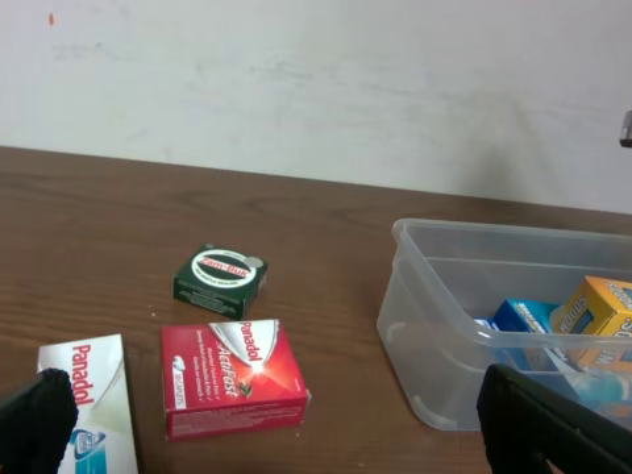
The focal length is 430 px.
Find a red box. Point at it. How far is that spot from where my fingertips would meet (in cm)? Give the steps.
Where the fingertips would meet: at (262, 389), depth ≈ 9.5 cm
Red box: at (235, 390), depth ≈ 26.1 cm
Forward = object depth - fingertip depth = 26.1 - 9.5 = 16.6 cm
Right of the fingertips ≈ -1.9 cm
Down from the fingertips ≈ 5.9 cm
Distance = sqrt(forward^2 + right^2 + down^2) = sqrt(16.6^2 + (-1.9)^2 + 5.9^2) = 17.7 cm
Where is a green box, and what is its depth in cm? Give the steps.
Pixel: (217, 282)
Edge pixels: (182, 266), (256, 292)
Span in the image = sqrt((256 - 182)^2 + (292 - 266)^2) = 78 px
Real span ≈ 6.8 cm
Depth = focal length * real span / span in the image = 430 * 6.8 / 78 = 37.5 cm
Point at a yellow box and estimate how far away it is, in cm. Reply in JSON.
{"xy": [615, 308], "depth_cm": 29.9}
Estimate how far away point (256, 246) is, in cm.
45.6
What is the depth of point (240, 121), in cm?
58.0
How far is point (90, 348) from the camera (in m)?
0.273
